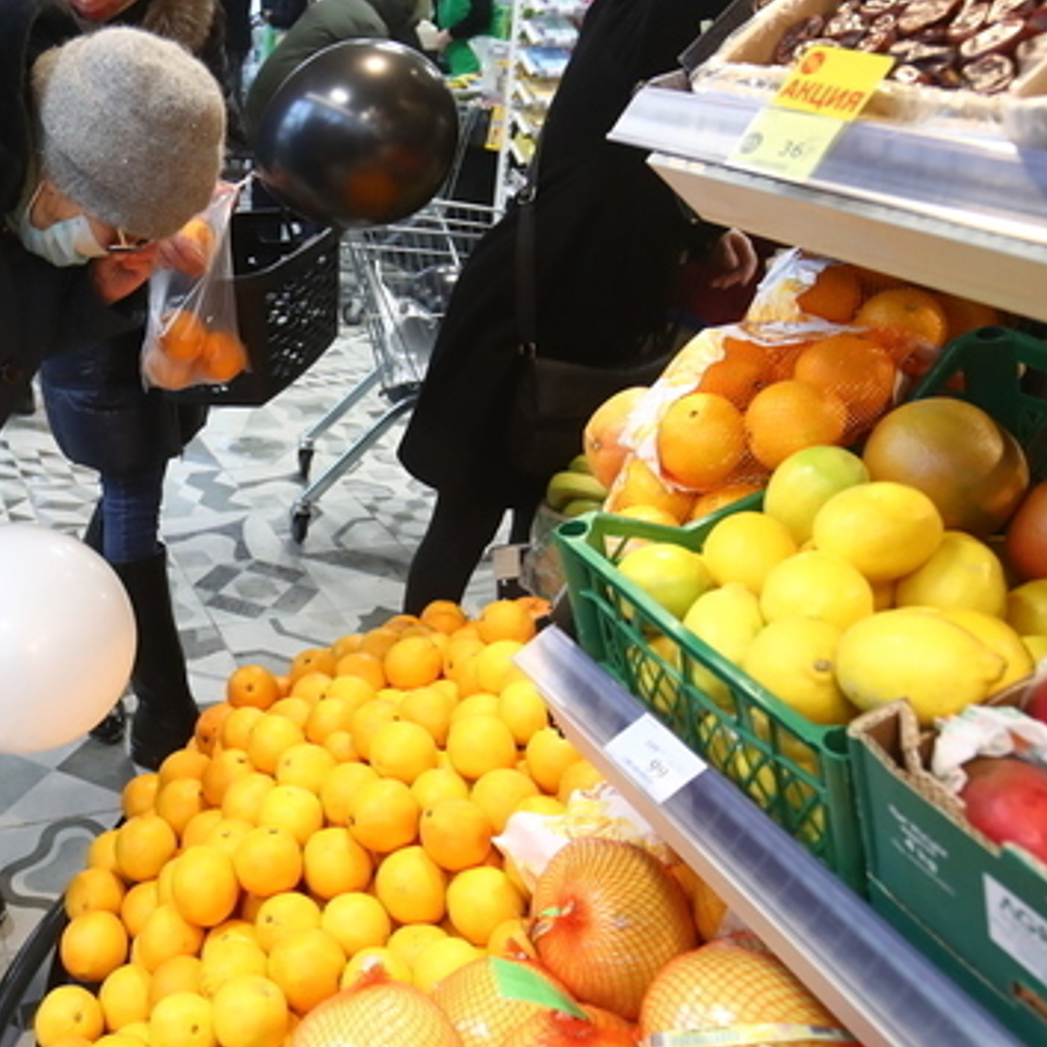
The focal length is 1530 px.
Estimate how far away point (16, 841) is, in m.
2.51
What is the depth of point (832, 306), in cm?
144.3
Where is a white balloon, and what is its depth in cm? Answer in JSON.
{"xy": [7, 637], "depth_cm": 147.6}
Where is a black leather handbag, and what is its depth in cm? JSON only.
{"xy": [554, 380], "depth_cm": 229.4}
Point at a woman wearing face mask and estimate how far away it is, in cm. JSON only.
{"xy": [102, 385], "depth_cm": 238.2}
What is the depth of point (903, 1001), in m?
0.95
